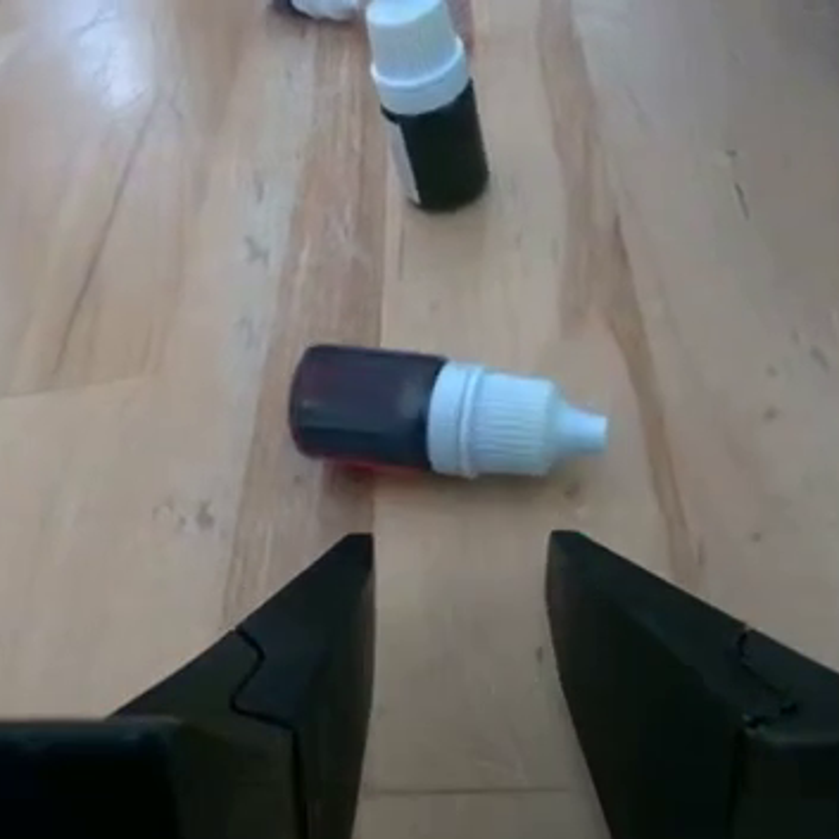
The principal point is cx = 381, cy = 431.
In the camera's frame, with x right, y down, z forward, what is the (x, y, z) position of the white-capped dropper bottle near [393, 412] in cm?
=> (0.1, -0.4, 11.8)
